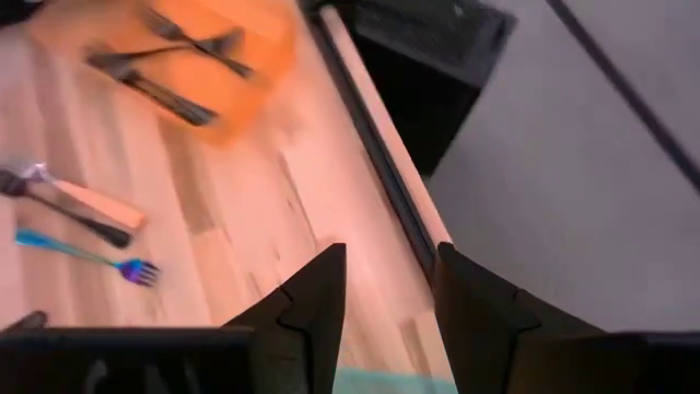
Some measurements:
Q: How far in front of the end effector tip, along its axis, is the peach-orange handle? In cm, please.
A: It's 26.6cm.
Q: left or right of the gripper, the peach-orange handle?
A: left
